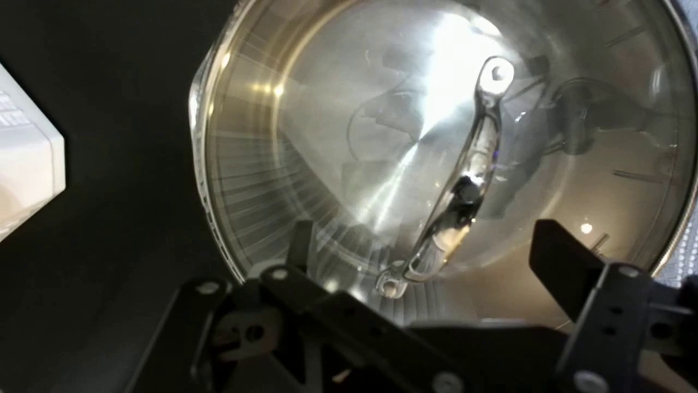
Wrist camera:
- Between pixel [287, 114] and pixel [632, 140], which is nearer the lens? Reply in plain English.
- Pixel [632, 140] sits closer.
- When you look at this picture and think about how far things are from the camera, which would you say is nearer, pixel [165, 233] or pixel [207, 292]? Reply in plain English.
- It looks like pixel [207, 292] is nearer.
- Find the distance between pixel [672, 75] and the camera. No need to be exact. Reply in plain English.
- I'd estimate 193 mm.
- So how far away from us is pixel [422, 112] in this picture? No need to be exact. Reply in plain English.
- I'd say 308 mm.
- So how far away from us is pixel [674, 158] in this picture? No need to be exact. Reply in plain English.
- 204 mm, roughly.
